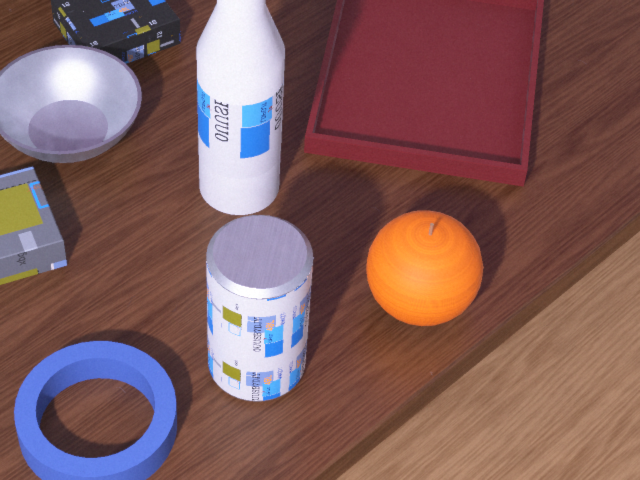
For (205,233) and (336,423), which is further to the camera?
(205,233)

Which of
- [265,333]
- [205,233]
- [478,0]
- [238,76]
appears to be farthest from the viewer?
[478,0]

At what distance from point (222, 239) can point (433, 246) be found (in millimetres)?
152

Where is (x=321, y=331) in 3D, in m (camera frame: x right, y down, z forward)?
(0.001, 0.064, 1.005)

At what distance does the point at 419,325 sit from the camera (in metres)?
0.99

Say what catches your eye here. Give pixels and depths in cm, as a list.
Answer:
- can (258,306): 88.0 cm

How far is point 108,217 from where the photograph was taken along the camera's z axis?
1.06m

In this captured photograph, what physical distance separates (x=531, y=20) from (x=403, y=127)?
0.17m

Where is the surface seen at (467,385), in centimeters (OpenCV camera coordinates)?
(17.8, 17.6, 175.1)

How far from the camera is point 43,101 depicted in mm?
1123

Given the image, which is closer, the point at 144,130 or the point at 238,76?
the point at 238,76

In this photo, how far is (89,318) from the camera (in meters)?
1.00

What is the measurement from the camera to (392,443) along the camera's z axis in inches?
66.69

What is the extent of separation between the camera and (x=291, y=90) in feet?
3.78

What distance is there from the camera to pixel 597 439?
1.71 metres

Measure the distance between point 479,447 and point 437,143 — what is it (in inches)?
26.18

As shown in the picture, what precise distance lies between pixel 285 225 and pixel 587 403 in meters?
0.93

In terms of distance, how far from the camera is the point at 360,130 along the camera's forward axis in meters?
1.12
